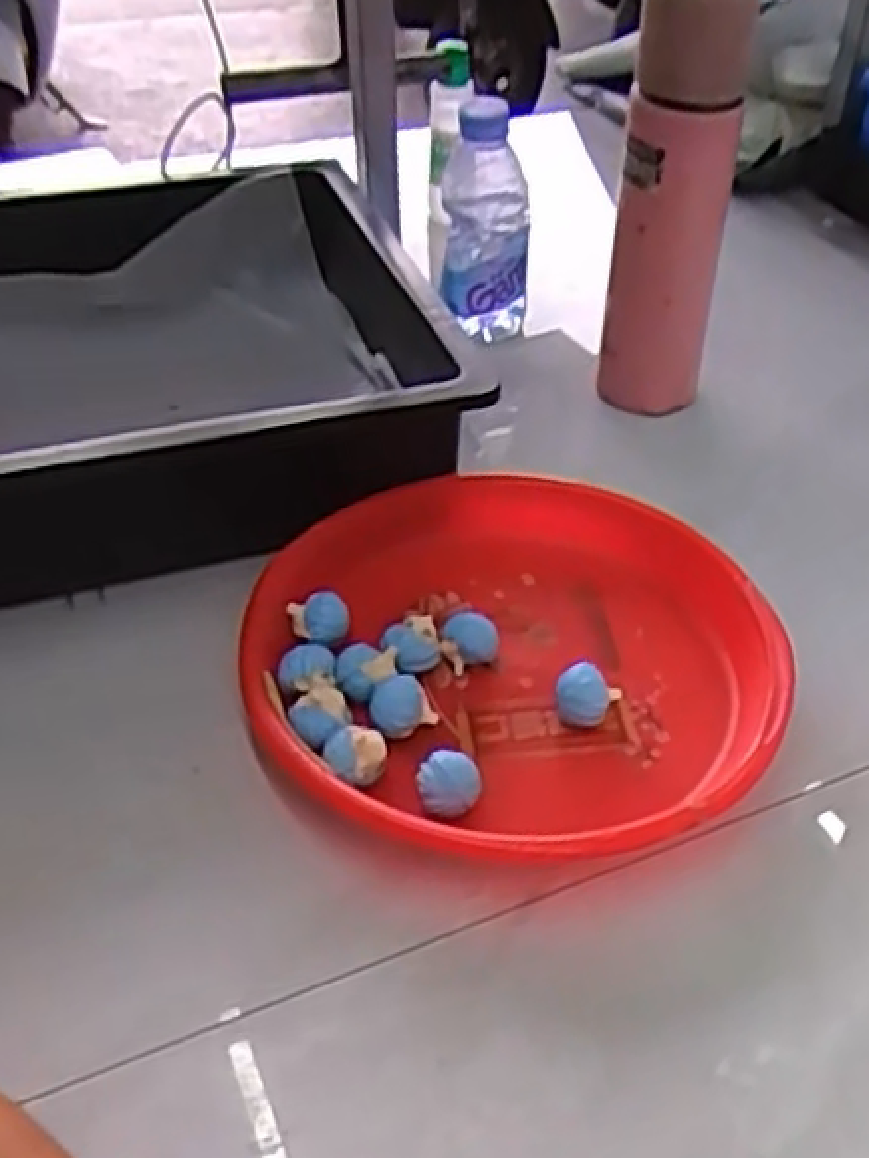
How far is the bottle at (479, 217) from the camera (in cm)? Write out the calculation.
Edge pixels: (488, 95), (483, 342)
Real size ≈ 16.5 cm
Size in the image = √((488 − 483)² + (342 − 95)²) = 247 px
Focal length ≈ 1150 px
Depth = focal length × real size ÷ size in the image = 1150 × 16.5 ÷ 247 = 76.8 cm
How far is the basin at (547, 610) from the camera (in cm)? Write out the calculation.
Edge pixels: (237, 669), (795, 669)
Real size ≈ 27.5 cm
Size in the image = 795 − 237 = 558 px
Depth = focal length × real size ÷ size in the image = 1150 × 27.5 ÷ 558 = 56.7 cm
